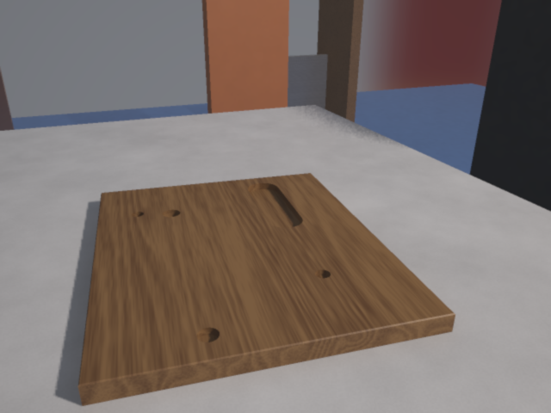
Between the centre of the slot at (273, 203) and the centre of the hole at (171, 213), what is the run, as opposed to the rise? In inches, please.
2.5
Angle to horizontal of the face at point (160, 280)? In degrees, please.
0
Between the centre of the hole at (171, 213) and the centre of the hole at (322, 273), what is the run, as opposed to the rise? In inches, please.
4.3
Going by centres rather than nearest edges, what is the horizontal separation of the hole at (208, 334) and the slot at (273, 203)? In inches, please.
5.2
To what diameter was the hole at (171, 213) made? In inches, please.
0.4
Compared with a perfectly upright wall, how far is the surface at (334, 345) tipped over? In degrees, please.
0
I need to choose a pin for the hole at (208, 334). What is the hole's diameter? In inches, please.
0.4
